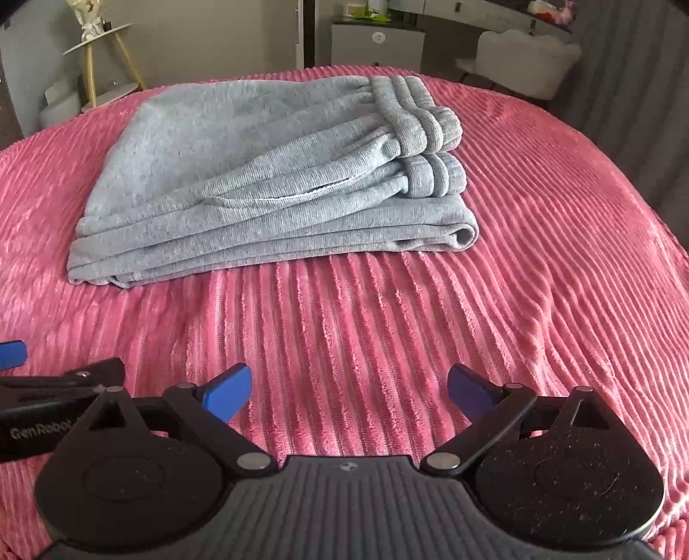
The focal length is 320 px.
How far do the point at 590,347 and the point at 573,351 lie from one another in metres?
0.02

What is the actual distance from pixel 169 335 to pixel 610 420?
0.745ft

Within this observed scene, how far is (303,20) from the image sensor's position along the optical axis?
1127 millimetres

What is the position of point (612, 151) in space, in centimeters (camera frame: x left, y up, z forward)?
(-112.3, 61.9, 96.1)

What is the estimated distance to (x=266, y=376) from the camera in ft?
0.57

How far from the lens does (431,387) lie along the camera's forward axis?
169 mm

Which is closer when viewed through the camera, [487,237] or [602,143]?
[487,237]

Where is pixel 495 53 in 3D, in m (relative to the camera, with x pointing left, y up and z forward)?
(-0.599, 1.017, 0.986)

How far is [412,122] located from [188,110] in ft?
0.79

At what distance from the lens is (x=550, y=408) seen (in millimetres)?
81

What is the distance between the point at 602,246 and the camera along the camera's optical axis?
0.25m

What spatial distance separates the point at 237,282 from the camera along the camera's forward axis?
21.3 cm

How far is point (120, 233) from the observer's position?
0.18m

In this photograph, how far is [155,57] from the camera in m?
1.30

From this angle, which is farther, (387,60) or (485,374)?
(387,60)

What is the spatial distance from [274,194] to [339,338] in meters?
0.09

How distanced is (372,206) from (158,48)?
2130mm

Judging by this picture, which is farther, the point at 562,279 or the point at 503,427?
the point at 562,279

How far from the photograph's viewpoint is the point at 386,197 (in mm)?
208

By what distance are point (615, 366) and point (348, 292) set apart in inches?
8.06

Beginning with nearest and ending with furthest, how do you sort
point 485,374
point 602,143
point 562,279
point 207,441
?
point 207,441 < point 485,374 < point 562,279 < point 602,143

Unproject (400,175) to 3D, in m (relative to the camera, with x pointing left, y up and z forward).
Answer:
(-0.032, 0.080, 0.206)

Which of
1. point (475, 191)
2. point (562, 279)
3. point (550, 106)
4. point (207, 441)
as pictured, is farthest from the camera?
point (550, 106)
